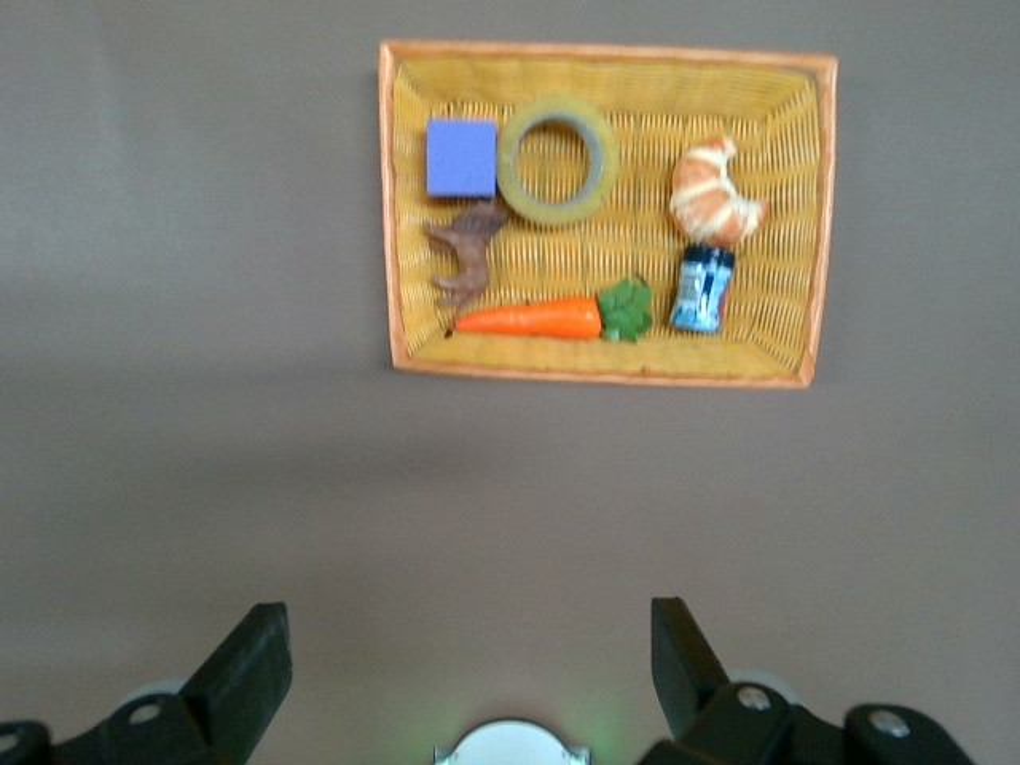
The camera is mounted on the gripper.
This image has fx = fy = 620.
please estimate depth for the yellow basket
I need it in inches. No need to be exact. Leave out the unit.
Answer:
22
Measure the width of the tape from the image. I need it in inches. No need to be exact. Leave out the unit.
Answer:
4
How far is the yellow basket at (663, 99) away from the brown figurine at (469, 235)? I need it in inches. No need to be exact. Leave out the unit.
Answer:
9
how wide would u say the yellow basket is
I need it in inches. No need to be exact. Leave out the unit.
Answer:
16
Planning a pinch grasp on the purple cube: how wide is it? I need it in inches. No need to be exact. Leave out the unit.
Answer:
2
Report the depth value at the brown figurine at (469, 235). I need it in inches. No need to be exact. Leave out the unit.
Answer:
23
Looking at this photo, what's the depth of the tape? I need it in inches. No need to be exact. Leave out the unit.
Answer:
22
